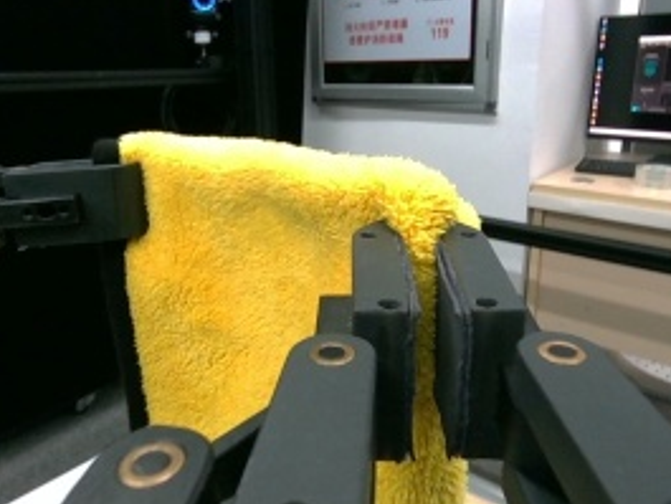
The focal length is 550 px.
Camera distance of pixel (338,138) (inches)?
69.3 inches.
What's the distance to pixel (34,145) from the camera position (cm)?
132.5 centimeters.
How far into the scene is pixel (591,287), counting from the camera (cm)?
140.9 centimeters.
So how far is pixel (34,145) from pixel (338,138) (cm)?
84.9 centimeters.
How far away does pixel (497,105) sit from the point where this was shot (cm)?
138.7 centimeters.
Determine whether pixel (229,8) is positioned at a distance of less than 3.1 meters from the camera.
Yes.
